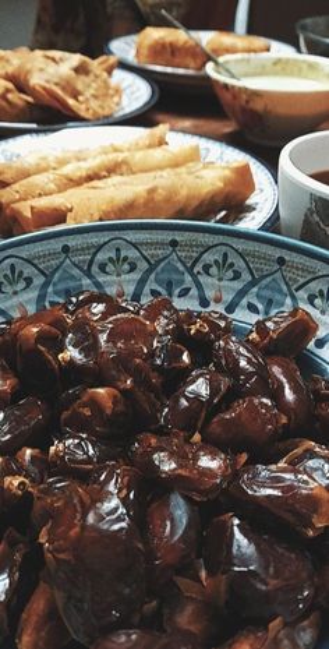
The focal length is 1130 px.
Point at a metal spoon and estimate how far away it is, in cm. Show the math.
Position in the image: (198, 43)
Opposite edges: (161, 10), (240, 80)
Apparent size = sqrt((240 - 161)**2 + (80 - 10)**2) = 106 px
Real size ~ 8.9 cm
Distance = focal length * real size / apparent size = 1130 * 8.9 / 106 = 94.9 cm
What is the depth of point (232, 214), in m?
0.74
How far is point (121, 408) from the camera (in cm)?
53.0
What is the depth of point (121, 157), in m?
0.78
